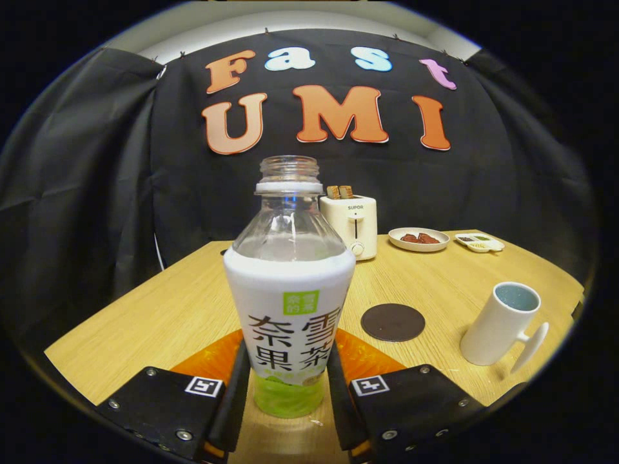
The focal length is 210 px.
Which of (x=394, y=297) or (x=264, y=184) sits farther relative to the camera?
(x=394, y=297)

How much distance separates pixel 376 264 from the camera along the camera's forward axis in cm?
40.2

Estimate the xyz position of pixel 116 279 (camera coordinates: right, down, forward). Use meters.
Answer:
(-0.739, 0.203, 0.538)

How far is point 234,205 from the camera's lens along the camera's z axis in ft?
2.54

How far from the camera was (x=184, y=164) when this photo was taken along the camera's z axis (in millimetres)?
729

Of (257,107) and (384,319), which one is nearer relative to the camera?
(384,319)

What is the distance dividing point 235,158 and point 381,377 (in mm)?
826

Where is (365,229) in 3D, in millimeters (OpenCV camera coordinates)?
(118, -8, 431)

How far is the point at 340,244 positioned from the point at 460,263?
0.42 meters

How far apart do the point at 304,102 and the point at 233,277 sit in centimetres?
81.0

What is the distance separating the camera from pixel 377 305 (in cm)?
26.2

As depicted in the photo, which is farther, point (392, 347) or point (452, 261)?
point (452, 261)

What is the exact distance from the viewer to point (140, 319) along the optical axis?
0.707ft

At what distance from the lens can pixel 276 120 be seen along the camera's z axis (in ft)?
2.21

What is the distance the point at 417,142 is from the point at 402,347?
2.577 ft

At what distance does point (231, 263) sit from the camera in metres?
0.08

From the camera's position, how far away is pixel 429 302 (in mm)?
251

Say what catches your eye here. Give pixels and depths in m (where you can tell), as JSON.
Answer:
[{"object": "dark round coaster", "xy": [393, 323], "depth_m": 0.221}, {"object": "bottle", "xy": [289, 290], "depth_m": 0.073}, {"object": "small white dish", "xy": [479, 242]}, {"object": "white cup", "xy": [500, 324]}, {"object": "table", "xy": [155, 316], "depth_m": 0.232}, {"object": "shallow plate", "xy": [419, 240]}]
